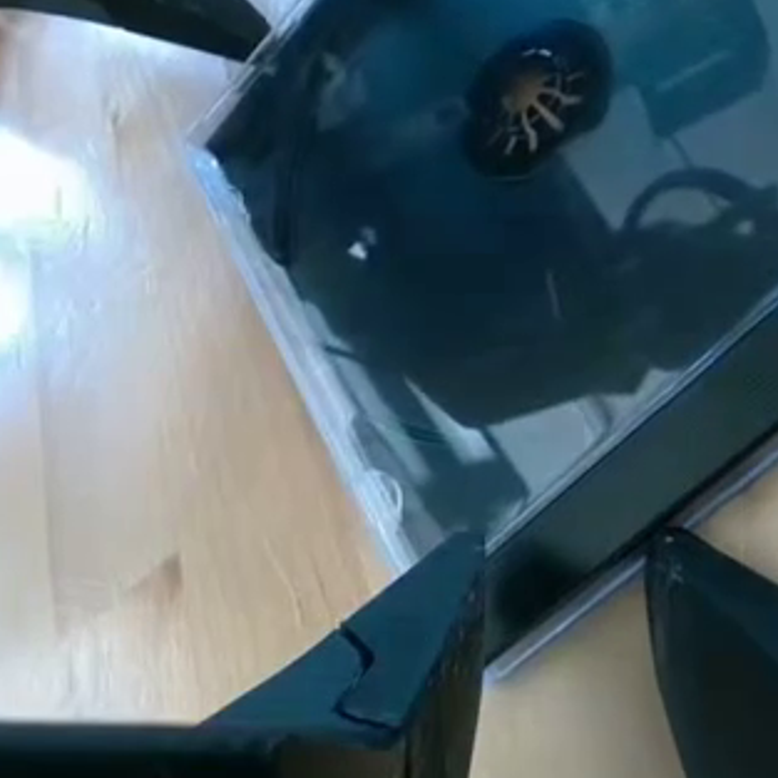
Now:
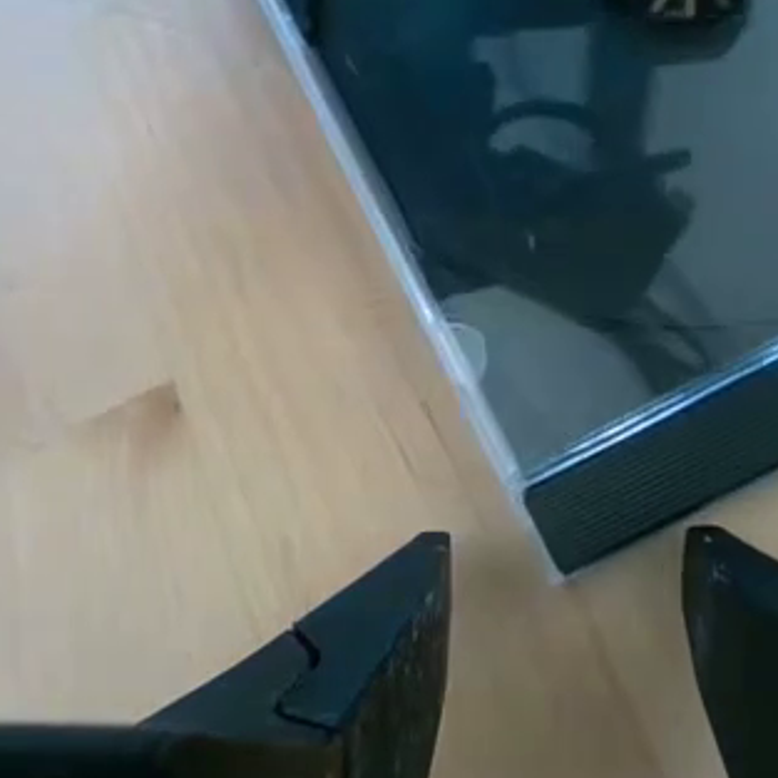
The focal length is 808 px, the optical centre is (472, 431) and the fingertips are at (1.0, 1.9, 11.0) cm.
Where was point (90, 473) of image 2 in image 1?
[135, 624]
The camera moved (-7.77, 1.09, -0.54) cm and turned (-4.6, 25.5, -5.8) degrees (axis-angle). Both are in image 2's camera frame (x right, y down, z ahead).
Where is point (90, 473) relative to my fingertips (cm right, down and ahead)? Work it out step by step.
Same point in image 1: (135, 624)
Lens distortion: small
Corrected for the turn = (135, 624) rotated by (4.6, -25.5, 5.8) degrees = (-441, 546)
Disparity in x = -441 - 90 = -531 px
Pixels from centre = -441 - 472 = -913 px
Depth = (focal length * move right - pixels from centre * move ahead) / disparity = (808 * (-7.77) - (-913) * (-0.54)) / (-531) = (-6278.16 - 493.02) / (-531) = -6771.18 / (-531) = 12.8 cm
Right of the camera = (x - centre x) * depth / focal length = (90 - 472) * 12.8 / 808 = -6.1 cm
Down from the camera = (y - centre y) * depth / focal length = (473 - 431) * 12.8 / 808 = 0.7 cm
Offset = (right, down, depth) - fingertips = (-6.1, 0.7, 12.8) - (1.0, 1.9, 11.0) = (-7.1, -1.2, 1.8) cm
Between the fingers? no
